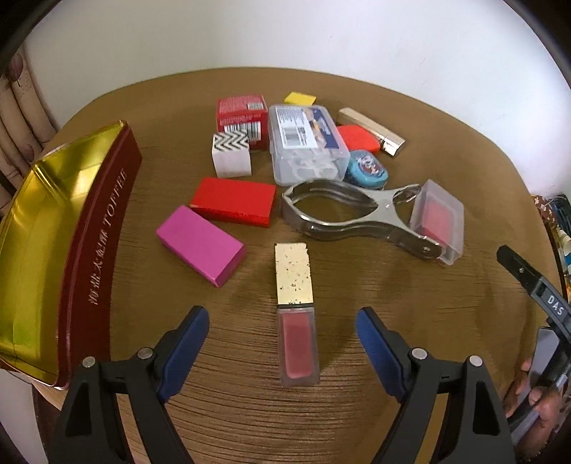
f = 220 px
> Estimate the true distance between the point at [229, 182] and the point at [223, 87]. (in inches)
10.6
> For the point at [316, 426] and the point at [146, 147], whose distance to the camera is larger?
point at [146, 147]
> Calculate the distance from the point at [146, 147] to the point at [158, 173]. (in inches)
2.6
> Is the camera more than 4.8 inches away from the point at [229, 182]? Return a boolean.
True
